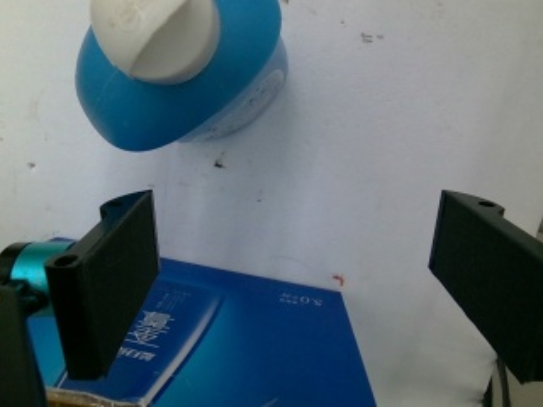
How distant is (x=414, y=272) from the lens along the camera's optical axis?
30.3 centimetres

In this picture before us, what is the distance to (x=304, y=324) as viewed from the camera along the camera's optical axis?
24.4cm

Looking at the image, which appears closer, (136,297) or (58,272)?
(58,272)

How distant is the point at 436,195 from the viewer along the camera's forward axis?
0.953 feet

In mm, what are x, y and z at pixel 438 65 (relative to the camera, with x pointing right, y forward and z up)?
(123, 272, 102)

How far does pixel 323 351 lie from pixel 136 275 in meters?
0.157

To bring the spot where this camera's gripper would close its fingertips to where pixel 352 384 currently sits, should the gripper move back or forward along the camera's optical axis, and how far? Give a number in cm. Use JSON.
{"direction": "forward", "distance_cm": 8.0}

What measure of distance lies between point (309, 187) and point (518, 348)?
22.2cm

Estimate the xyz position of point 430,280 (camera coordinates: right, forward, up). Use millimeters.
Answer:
(130, 304, -63)

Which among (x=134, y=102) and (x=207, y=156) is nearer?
(x=134, y=102)

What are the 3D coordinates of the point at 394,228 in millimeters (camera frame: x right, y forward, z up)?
(98, 296, -20)

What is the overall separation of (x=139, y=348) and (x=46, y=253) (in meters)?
0.132

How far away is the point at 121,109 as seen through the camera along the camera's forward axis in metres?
0.124

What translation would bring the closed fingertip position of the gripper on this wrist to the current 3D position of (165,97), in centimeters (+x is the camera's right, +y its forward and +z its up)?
(-4.1, 0.5, 4.2)

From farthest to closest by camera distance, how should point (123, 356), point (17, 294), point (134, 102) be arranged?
1. point (123, 356)
2. point (134, 102)
3. point (17, 294)

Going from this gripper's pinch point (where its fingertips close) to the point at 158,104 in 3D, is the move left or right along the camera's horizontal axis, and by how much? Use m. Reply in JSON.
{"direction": "left", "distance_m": 0.044}

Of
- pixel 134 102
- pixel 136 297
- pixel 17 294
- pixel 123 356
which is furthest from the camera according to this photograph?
pixel 123 356

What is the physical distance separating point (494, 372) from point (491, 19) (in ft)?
0.933

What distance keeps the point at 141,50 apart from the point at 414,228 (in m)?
0.258

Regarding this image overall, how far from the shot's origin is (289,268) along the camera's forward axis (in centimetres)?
30.6

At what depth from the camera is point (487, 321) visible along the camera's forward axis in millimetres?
84

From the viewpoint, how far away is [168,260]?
1.003 ft

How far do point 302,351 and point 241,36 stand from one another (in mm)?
171

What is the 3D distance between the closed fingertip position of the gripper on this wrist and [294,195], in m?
0.181

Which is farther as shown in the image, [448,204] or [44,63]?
[44,63]

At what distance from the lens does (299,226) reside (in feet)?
0.980

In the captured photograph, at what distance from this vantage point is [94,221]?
303mm
